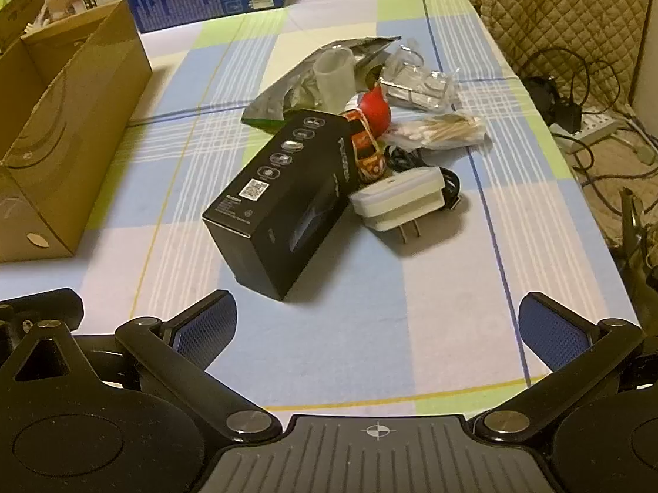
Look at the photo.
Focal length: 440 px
Query: How long is it, the black box at (268, 222)?
Result: 14.1 centimeters
